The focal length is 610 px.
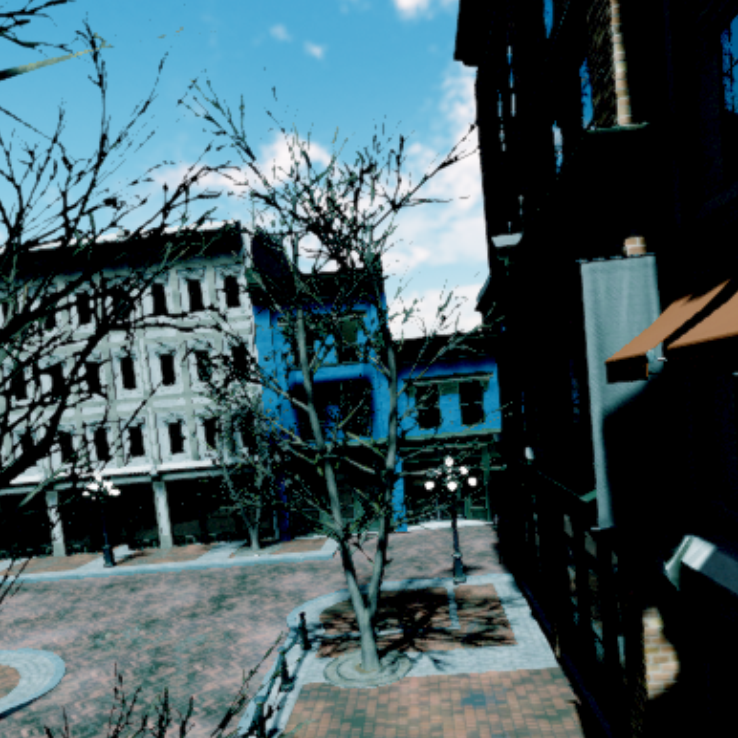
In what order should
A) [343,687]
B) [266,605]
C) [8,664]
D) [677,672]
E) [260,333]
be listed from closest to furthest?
1. [677,672]
2. [343,687]
3. [8,664]
4. [266,605]
5. [260,333]

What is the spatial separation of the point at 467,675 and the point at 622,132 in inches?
381

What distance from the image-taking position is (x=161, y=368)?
2720 centimetres

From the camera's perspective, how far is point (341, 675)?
1178 cm

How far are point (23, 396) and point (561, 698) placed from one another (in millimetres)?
26096

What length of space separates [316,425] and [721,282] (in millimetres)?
8329

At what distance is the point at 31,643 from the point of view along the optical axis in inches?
632

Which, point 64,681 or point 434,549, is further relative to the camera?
point 434,549

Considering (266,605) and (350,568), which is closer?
(350,568)

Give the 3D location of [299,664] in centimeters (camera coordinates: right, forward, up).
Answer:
(-153, 1258, -646)

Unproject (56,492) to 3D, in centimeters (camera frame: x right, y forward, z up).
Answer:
(-1399, 2714, -566)

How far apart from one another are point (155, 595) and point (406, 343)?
13.4 meters

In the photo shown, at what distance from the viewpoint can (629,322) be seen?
21.6 ft

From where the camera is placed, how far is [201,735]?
10247 millimetres

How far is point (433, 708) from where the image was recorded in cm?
1016

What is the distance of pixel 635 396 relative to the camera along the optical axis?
6.54m

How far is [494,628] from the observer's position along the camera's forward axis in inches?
536

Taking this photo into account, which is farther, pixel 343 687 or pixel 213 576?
pixel 213 576

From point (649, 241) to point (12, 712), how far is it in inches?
563

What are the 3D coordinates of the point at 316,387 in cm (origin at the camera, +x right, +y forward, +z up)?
(-224, 2613, -94)

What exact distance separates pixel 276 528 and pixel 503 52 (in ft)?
64.3

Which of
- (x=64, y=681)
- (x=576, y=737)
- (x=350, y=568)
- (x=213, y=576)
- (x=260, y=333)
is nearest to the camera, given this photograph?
(x=576, y=737)

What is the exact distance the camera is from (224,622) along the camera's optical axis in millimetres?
16230
